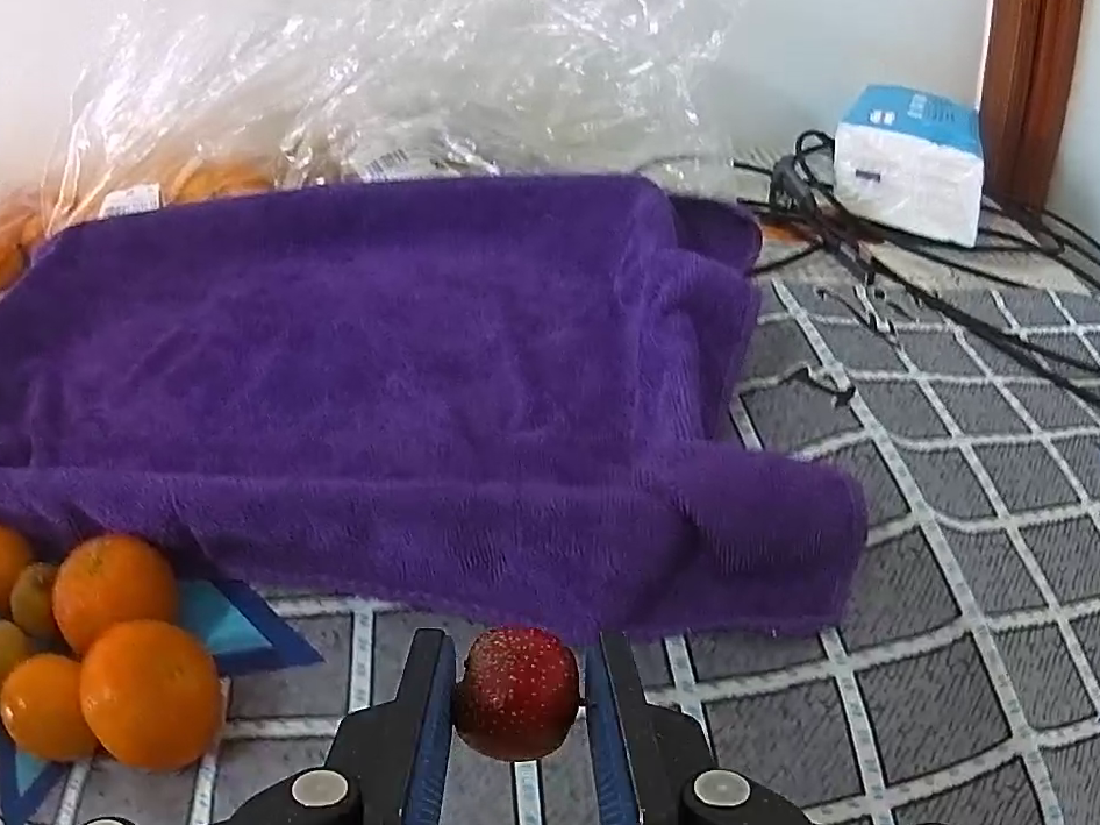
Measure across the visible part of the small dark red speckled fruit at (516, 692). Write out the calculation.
Real span: about 2.2 cm
Opposite edges: (516, 627), (516, 760)
Span in pixels = 760 - 627 = 133 px
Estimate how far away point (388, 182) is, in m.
0.331
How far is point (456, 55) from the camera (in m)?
0.368
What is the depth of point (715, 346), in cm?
23.4
